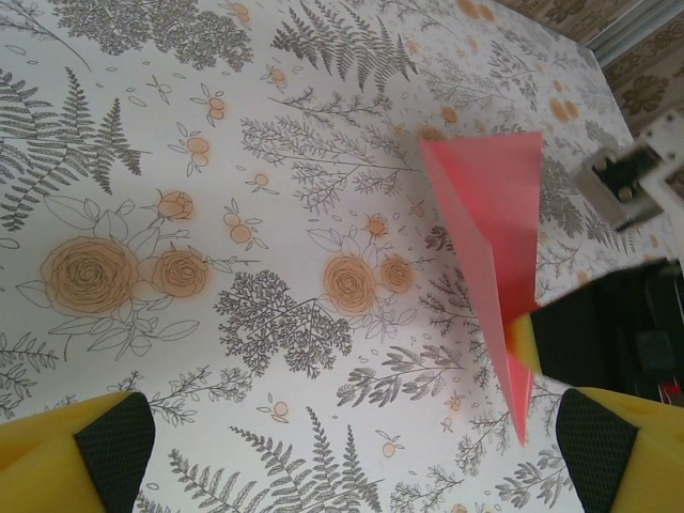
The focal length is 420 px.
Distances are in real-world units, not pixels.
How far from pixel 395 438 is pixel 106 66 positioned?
280mm

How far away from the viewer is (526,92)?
522 millimetres

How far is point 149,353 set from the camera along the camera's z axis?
0.201 meters

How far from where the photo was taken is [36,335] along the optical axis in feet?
0.591

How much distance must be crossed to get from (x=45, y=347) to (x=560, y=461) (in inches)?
13.81

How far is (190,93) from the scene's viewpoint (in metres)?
0.264

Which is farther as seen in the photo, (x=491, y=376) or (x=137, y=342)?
(x=491, y=376)

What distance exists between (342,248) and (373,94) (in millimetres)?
157

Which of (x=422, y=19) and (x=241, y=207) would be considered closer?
(x=241, y=207)

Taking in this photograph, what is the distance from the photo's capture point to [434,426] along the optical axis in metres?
0.271

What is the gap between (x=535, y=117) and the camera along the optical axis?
510 mm

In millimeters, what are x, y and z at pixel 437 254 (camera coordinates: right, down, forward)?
(73, -2, 330)

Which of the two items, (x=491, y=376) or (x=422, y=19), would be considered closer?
(x=491, y=376)

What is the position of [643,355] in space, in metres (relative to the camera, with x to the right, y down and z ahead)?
(0.128, 0.042, 0.176)

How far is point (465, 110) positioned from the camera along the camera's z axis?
1.409ft

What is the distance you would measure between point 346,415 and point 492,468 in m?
0.120

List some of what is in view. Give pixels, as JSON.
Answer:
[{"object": "plane", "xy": [481, 214]}]

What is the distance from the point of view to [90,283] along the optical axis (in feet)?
0.649
